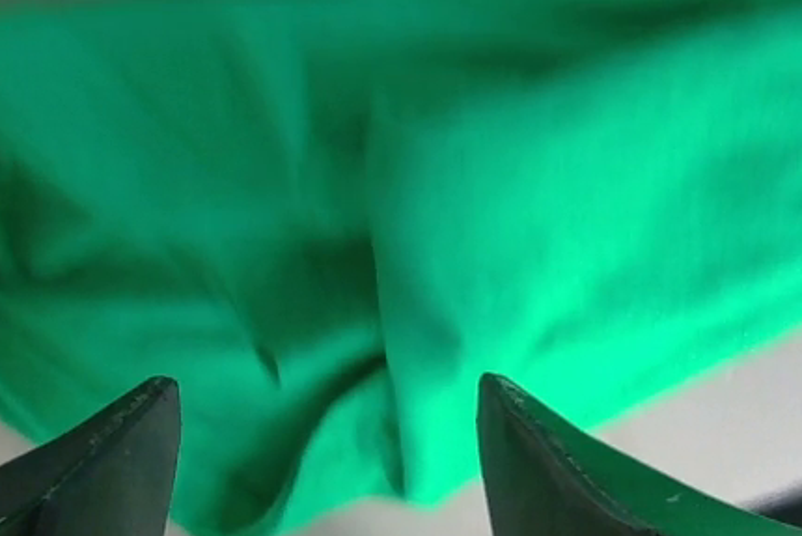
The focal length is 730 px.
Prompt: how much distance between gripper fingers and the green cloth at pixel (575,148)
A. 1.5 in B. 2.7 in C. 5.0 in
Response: B. 2.7 in

